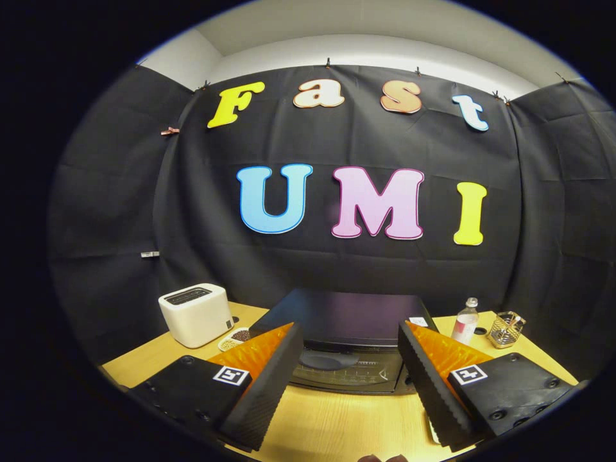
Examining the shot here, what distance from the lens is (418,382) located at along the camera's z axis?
0.068m

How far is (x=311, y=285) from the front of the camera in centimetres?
80.1

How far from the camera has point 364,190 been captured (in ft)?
2.500

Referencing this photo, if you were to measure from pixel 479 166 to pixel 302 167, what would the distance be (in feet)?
2.571

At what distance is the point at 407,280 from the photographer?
0.732 metres

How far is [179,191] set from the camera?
91.4 centimetres

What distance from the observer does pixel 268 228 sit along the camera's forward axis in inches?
32.74

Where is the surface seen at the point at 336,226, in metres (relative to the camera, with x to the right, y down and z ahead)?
(0.106, -0.018, 0.783)

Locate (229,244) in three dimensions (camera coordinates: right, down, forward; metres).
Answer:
(-0.338, 0.060, 0.852)

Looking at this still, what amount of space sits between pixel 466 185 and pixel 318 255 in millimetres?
706

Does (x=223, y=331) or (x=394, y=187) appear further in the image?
(x=394, y=187)

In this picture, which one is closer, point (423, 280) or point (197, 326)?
point (197, 326)

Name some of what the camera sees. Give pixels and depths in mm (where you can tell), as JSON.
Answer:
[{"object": "table", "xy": [331, 423]}, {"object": "glass holder", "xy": [505, 329]}, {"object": "black toaster oven", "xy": [344, 321], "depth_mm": 340}, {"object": "white pop-up toaster", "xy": [196, 314], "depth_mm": 458}, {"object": "small clear bottle", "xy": [465, 321]}]

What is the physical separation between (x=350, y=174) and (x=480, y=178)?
586mm

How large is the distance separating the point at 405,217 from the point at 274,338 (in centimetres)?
74.5

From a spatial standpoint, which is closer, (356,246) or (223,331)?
(223,331)

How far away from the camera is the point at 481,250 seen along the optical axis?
0.669 m

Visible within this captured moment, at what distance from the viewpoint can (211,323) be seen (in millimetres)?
500
